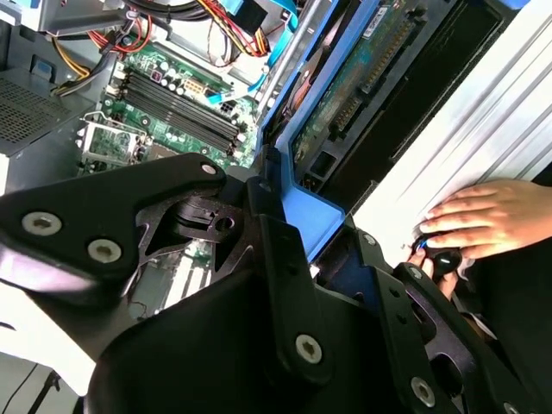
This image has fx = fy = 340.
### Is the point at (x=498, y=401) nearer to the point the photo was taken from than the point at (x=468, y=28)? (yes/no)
yes

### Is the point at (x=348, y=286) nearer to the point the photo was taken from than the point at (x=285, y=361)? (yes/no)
no

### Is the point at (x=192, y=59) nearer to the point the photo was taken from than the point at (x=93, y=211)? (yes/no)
no

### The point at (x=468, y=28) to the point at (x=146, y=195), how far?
about 0.10 metres

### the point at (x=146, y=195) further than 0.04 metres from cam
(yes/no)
yes

